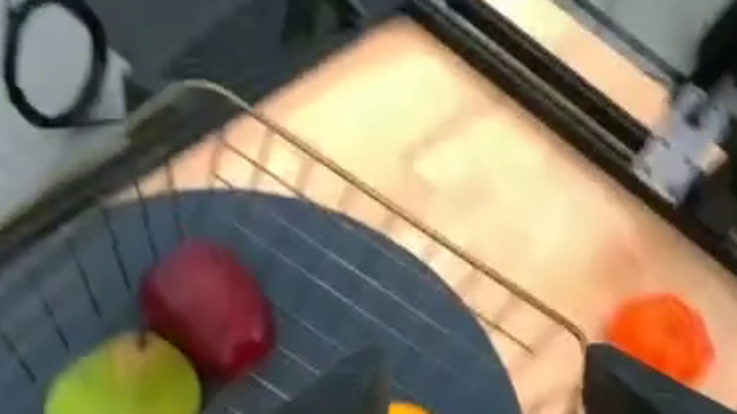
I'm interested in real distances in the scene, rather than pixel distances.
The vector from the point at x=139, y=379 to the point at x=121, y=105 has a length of 136.0 cm.
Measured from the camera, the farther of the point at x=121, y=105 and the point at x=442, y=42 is the point at x=121, y=105.
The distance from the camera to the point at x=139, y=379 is 32.0 cm.
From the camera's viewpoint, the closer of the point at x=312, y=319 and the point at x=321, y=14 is the point at x=312, y=319.
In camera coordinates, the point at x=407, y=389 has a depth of 43.5 cm.
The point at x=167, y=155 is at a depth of 48.2 cm.
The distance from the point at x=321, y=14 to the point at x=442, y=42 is 12.5 cm.
